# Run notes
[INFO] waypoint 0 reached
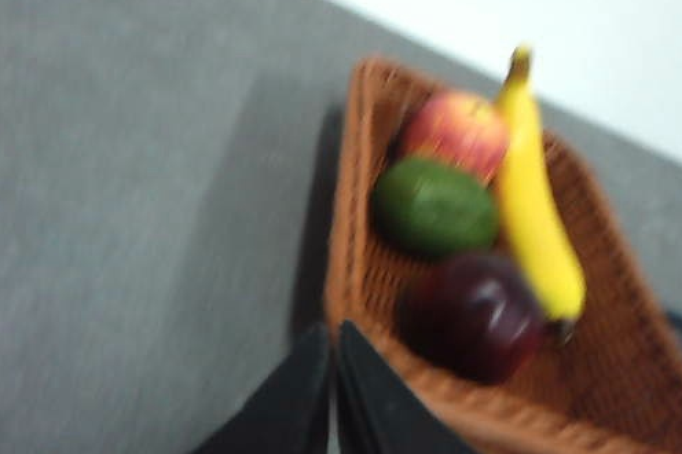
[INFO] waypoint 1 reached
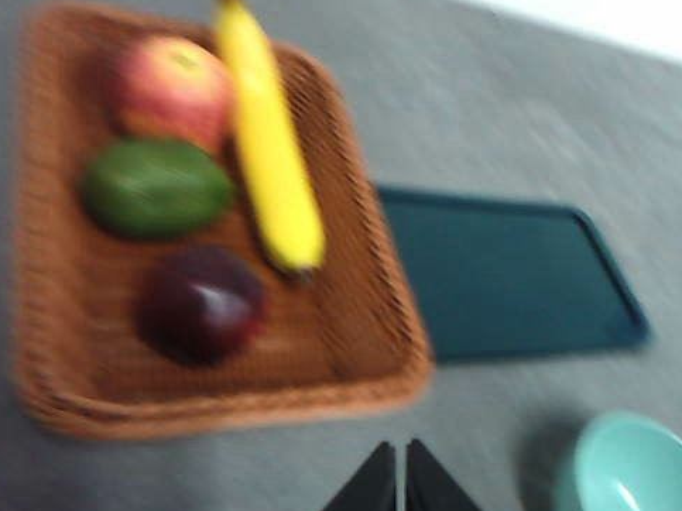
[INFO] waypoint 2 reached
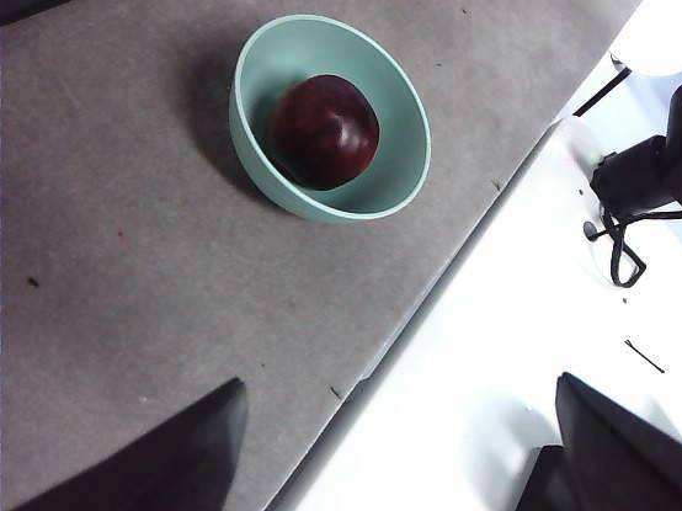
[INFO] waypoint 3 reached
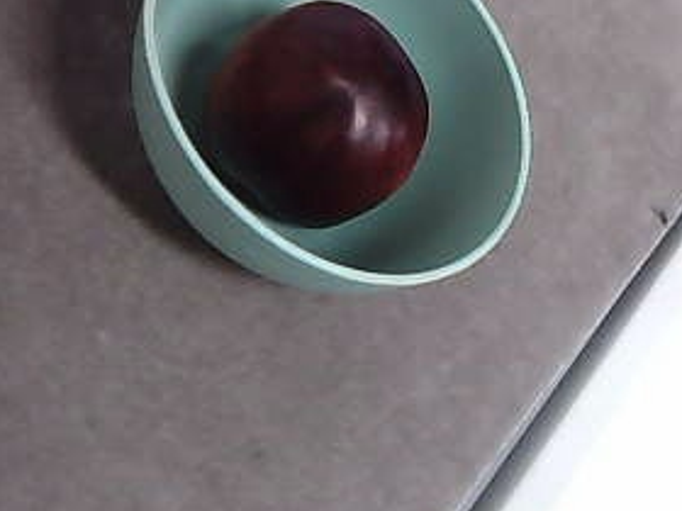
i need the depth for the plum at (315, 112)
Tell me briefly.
The z-distance from the camera to the plum at (315, 112) is 297 mm.
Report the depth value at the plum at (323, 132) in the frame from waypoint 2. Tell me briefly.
The depth of the plum at (323, 132) in the frame from waypoint 2 is 297 mm.
